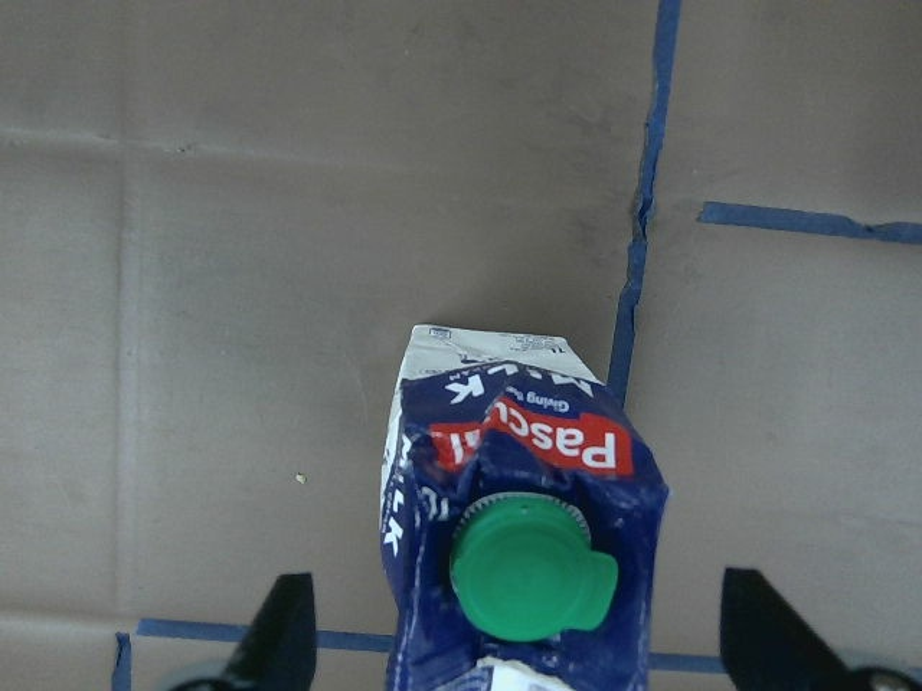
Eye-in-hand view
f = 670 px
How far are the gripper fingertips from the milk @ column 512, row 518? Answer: Distance from the claw tips to the milk @ column 512, row 518 is estimated at 2.8 centimeters.
